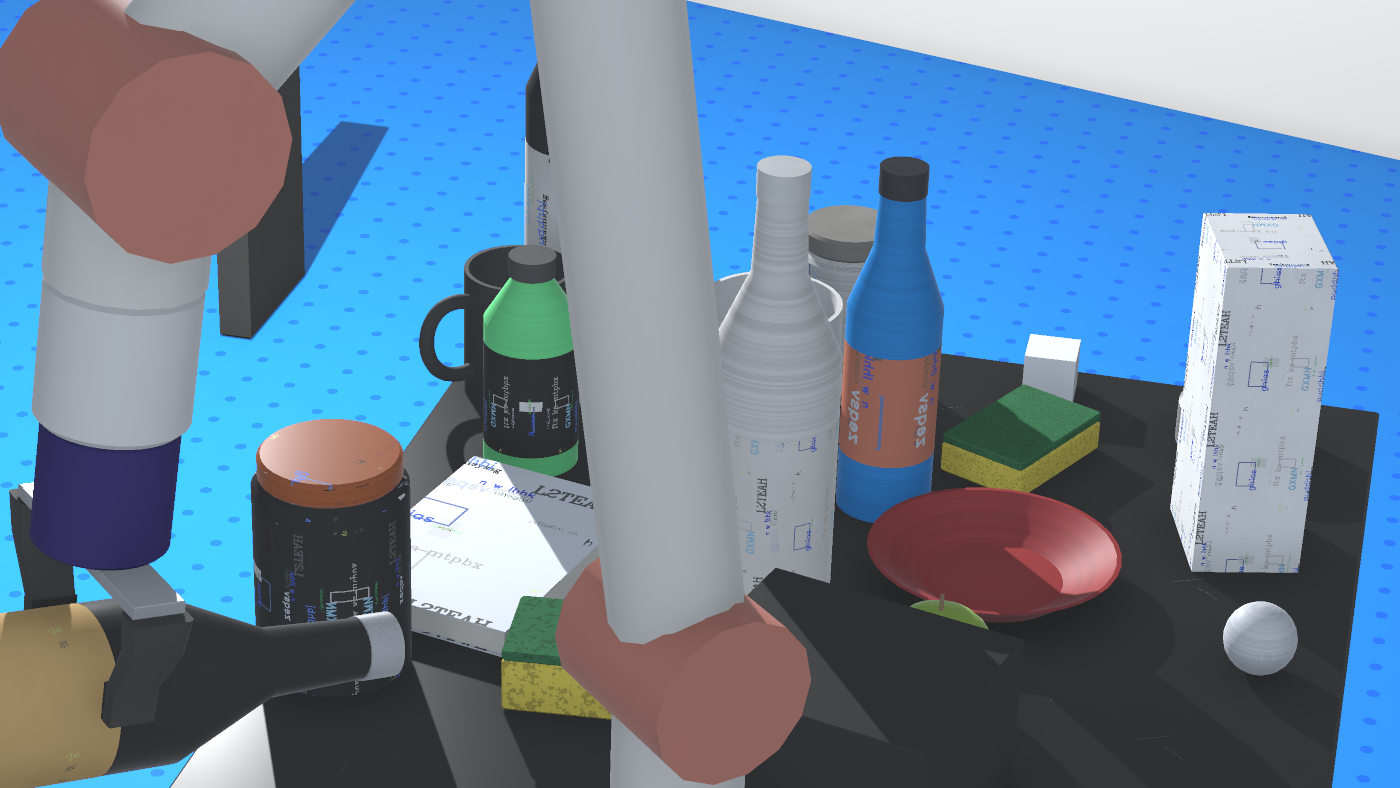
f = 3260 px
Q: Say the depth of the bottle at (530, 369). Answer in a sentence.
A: The camera sees the bottle at (530, 369) at a depth of 2.04 metres.
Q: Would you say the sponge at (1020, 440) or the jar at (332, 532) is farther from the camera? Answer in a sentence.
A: Of the sponge at (1020, 440) and the jar at (332, 532), the one farther from the camera is the sponge.
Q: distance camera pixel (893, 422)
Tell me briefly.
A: The camera sees pixel (893, 422) at a depth of 2.01 metres.
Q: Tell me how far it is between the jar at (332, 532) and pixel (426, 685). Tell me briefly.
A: From the jar at (332, 532) to pixel (426, 685) it is 0.12 metres.
